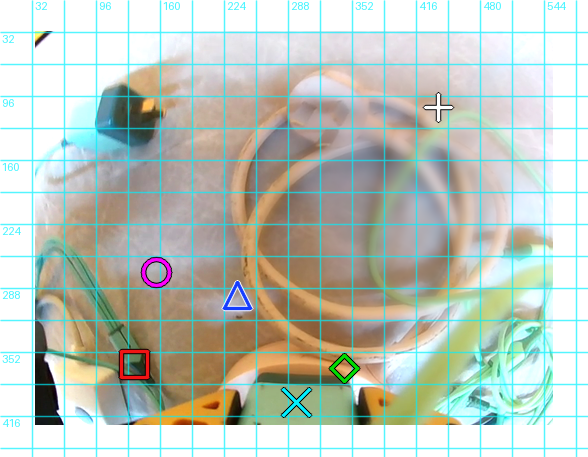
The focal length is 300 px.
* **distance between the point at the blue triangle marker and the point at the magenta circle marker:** 0.049m
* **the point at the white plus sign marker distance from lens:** 0.136m
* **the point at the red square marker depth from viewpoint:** 0.139m
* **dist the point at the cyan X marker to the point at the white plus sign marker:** 0.155m
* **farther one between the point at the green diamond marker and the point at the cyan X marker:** The point at the green diamond marker
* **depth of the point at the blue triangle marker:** 0.145m
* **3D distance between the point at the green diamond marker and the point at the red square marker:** 0.121m
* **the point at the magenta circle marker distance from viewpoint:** 0.150m
